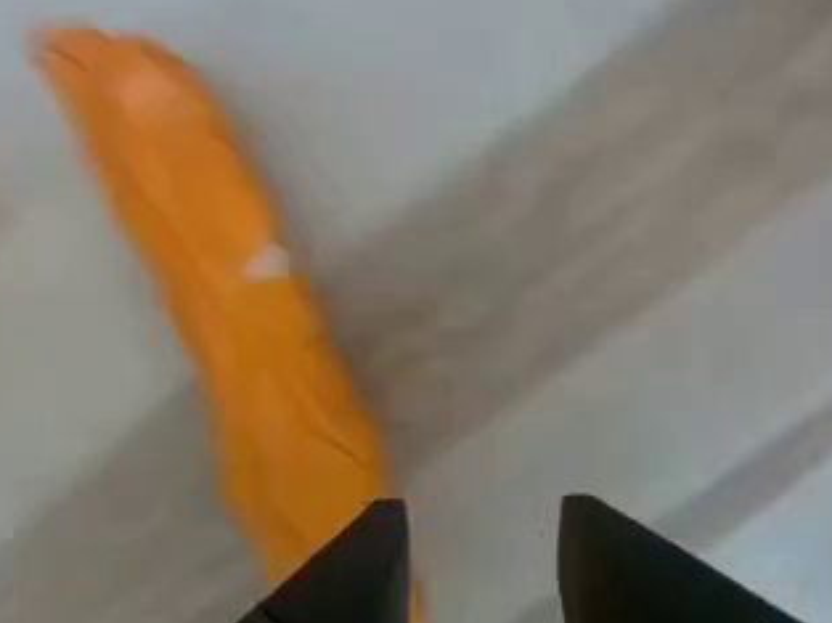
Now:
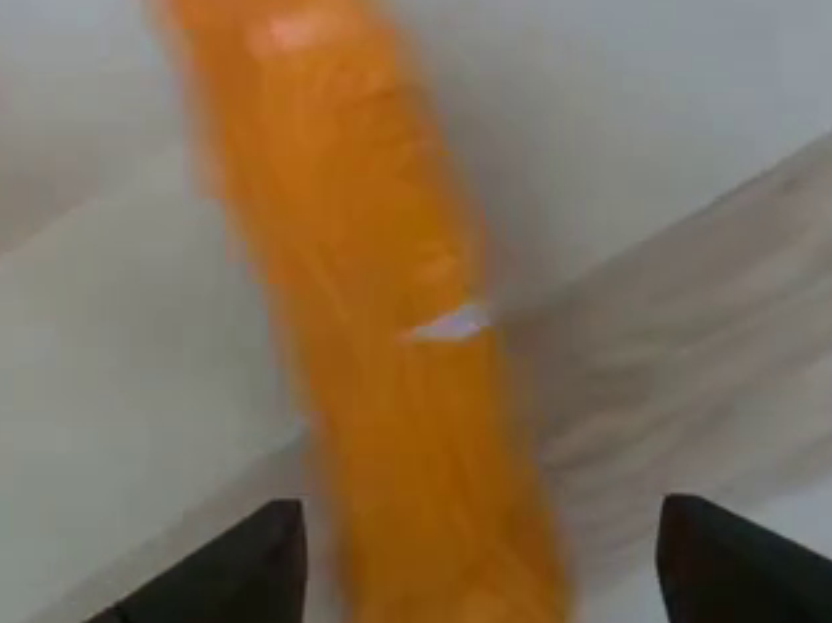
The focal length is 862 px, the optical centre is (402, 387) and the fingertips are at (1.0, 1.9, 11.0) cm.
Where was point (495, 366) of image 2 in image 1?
[302, 296]
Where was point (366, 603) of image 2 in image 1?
[238, 468]
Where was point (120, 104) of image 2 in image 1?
[39, 154]
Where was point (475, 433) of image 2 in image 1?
[293, 340]
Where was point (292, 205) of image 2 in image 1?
[154, 201]
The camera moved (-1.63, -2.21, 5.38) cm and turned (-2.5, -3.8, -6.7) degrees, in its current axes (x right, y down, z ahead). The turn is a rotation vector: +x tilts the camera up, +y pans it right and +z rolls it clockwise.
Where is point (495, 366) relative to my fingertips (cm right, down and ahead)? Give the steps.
Match in image 1: (302, 296)
Lens distortion: small
Corrected for the turn = (302, 296) rotated by (2.5, 3.8, 6.7) degrees = (373, 251)
Parallax in x = 373 − 495 = -122 px
Pixels from centre = 373 − 402 = -29 px
Depth = (focal length × move right − pixels from centre × move ahead) / parallax = (862 × (-1.63) − (-29) × 5.38) / (-122) = (-1405.06 − (-156.02)) / (-122) = -1249.04 / (-122) = 10.2 cm
Right of the camera = (x − centre x) × depth / focal length = (495 − 402) × 10.2 / 862 = 1.1 cm
Down from the camera = (y − centre y) × depth / focal length = (366 − 387) × 10.2 / 862 = -0.2 cm
From the fingertips = (right, down, depth) − fingertips = (1.1, -0.2, 10.2) − (1.0, 1.9, 11.0) = (0.1, -2.1, -0.8) cm
Is that point where the fingertips would close? no
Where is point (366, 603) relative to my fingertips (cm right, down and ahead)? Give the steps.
Match in image 1: (238, 468)
Lens distortion: small
Corrected for the turn = (238, 468) rotated by (2.5, 3.8, 6.7) degrees = (291, 414)
Parallax in y = 414 − 603 = -189 px
Pixels from centre = 414 − 387 = 27 px
Depth = (focal length × move down − pixels from centre × move ahead) / parallax = (862 × (-2.21) − 27 × 5.38) / (-189) = (-1905.02 − 145.26) / (-189) = -2050.28 / (-189) = 10.8 cm
Right of the camera = (x − centre x) × depth / focal length = (366 − 402) × 10.8 / 862 = -0.5 cm
Down from the camera = (y − centre y) × depth / focal length = (603 − 387) × 10.8 / 862 = 2.7 cm
From the fingertips = (right, down, depth) − fingertips = (-0.5, 2.7, 10.8) − (1.0, 1.9, 11.0) = (-1.5, 0.8, -0.2) cm
Is that point where the fingertips would close? yes
